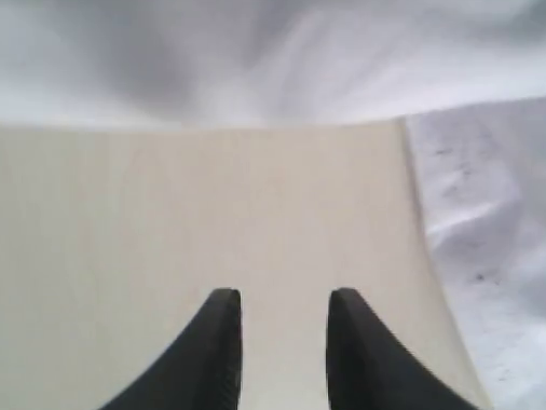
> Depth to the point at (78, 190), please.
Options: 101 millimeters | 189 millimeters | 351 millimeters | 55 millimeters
189 millimeters
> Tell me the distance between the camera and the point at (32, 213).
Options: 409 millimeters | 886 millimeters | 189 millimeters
189 millimeters
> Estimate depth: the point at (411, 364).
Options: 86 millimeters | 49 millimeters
86 millimeters
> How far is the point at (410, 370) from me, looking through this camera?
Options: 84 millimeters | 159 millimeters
84 millimeters
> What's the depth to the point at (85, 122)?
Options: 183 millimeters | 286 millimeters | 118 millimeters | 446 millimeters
183 millimeters
